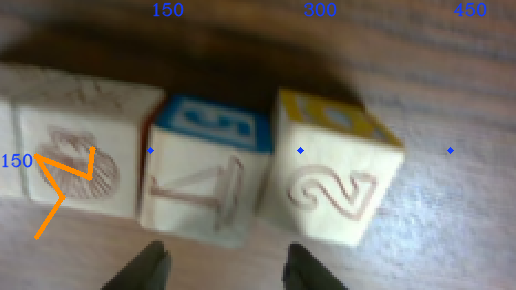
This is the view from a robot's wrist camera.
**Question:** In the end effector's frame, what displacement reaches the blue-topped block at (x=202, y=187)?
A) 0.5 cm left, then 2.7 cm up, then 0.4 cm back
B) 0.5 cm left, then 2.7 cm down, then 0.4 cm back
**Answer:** A) 0.5 cm left, then 2.7 cm up, then 0.4 cm back

